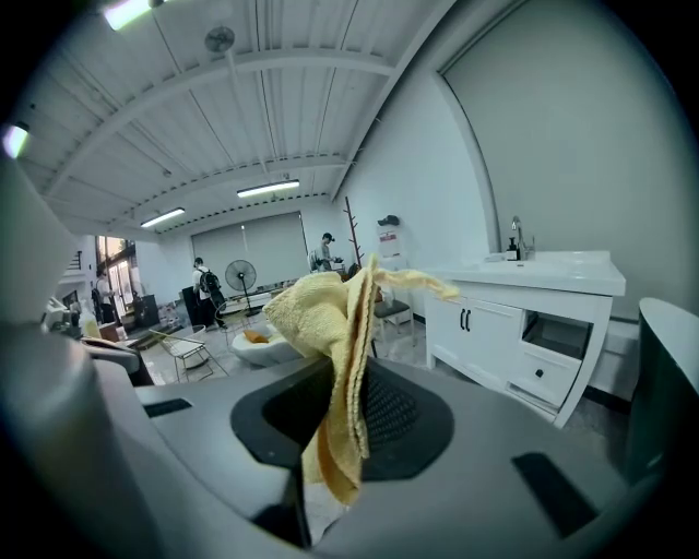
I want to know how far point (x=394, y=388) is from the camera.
Depth: 2.7 inches.

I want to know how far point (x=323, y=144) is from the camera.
Depth: 96.4 inches.

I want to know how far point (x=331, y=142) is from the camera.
Depth: 95.7 inches.

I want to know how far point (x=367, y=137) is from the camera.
Depth: 86.7 inches.

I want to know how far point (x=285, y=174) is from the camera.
Depth: 121.1 inches.

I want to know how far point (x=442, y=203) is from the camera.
Depth: 51.3 inches.

